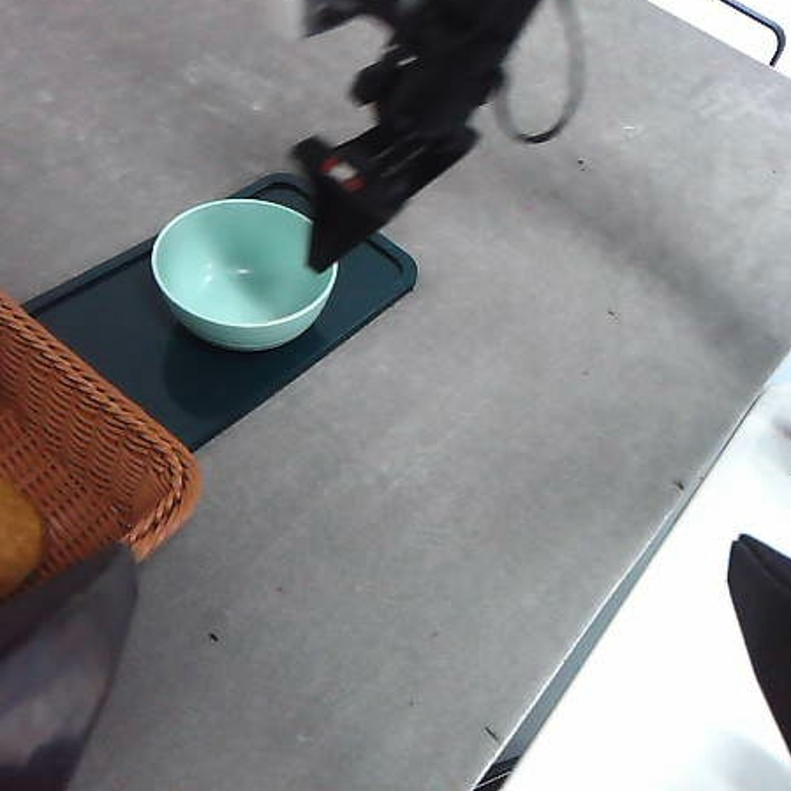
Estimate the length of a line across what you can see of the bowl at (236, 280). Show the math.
Actual size ≈ 11.8 cm
Edges: (203, 204), (286, 343)
Size in pixels = √((286 − 203)² + (343 − 204)²) = 162 px
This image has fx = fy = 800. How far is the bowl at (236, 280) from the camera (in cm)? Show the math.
Distance = focal length × actual size ÷ size in pixels = 800 × 11.8 ÷ 162 = 58.3 cm
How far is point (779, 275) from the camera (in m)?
0.726
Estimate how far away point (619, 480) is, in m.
0.550
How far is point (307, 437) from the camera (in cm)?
52.7
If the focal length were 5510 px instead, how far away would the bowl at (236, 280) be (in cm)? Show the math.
Distance = focal length × actual size ÷ size in pixels = 5510 × 11.8 ÷ 162 = 401.3 cm
